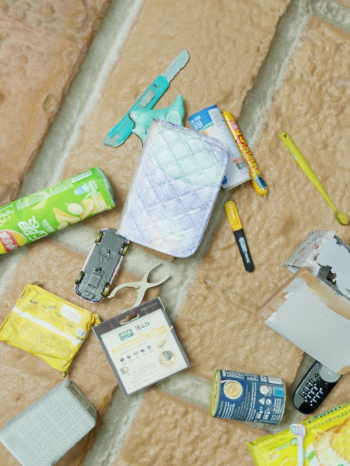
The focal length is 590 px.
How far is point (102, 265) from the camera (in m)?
0.922
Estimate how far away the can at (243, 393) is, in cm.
95.1
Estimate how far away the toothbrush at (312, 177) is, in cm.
100.6
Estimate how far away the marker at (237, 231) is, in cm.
98.5
